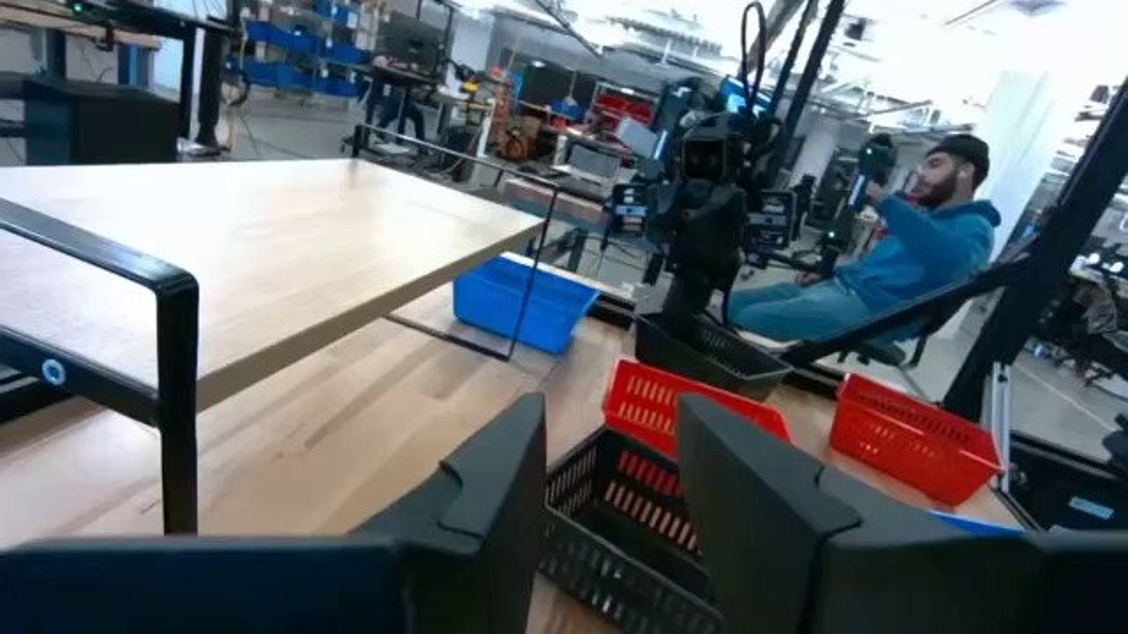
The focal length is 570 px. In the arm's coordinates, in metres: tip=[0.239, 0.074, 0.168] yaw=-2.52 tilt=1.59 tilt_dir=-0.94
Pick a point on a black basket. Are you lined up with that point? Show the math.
Black basket: at (621, 560)
Going straight down, the gripper lands: below the picture
Error right in the picture ≈ 0.057 m
Error up in the picture ≈ 0.135 m
Picture right, in the arm's axes = (cos(yaw), sin(yaw)) = (cos(-2.52), sin(-2.52)) = (-0.813, -0.582)
Picture up, in the arm's axes = (-sin(yaw), cos(yaw)) = (0.582, -0.813)
Move = error right * picture right + error up * picture up = 0.057 * (-0.813, -0.582) + 0.135 * (0.582, -0.813) = (0.032, -0.143) m
New position = tip + move = (0.239, 0.074) + (0.032, -0.143) = (0.271, -0.069) m
Length of the move = sqrt(0.032^2 + (-0.143)^2) = 0.147 m
Lined up (within 0.02 m)? 0.147 >= 0.02, so no
